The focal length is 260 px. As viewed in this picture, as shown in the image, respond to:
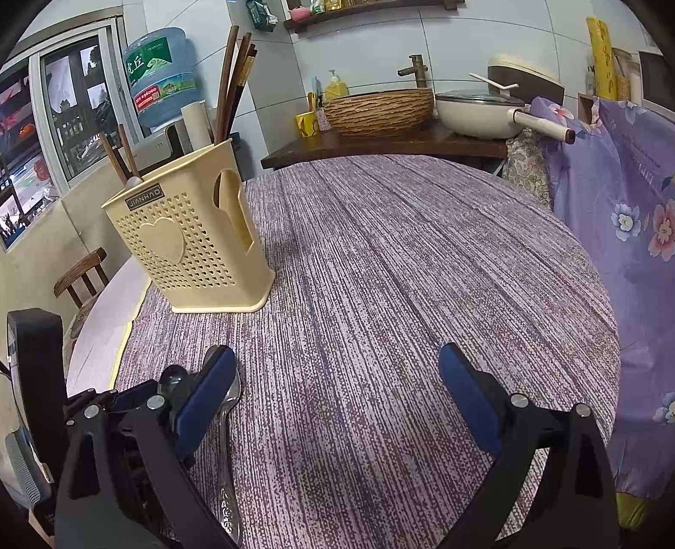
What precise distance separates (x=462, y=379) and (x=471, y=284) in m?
0.155

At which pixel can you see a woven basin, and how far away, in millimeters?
(379,110), 637 millimeters

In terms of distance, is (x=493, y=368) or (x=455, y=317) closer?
(x=493, y=368)

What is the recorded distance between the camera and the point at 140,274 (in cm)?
36.7

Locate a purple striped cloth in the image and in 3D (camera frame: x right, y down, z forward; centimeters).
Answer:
(401, 274), at (6.2, 0.0, 24.9)

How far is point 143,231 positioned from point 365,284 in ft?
0.717

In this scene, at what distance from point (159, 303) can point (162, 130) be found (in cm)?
67.0

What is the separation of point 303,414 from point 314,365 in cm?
4.1

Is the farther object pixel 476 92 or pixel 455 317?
pixel 476 92

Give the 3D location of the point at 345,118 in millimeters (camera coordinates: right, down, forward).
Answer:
(26, -469, 694)

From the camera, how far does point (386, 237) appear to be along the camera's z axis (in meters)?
0.299

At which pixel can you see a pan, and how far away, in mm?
(478,113), 510 mm

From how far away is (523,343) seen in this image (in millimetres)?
160

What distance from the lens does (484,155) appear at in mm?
576

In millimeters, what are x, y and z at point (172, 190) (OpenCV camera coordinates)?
(-124, -63, 163)

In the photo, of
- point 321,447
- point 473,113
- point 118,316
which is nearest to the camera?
point 321,447

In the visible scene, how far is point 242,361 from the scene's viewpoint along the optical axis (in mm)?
205

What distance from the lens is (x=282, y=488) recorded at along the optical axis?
12.0cm

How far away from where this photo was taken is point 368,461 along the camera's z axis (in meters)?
0.129

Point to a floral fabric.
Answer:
(628, 217)

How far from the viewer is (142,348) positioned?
0.234 metres
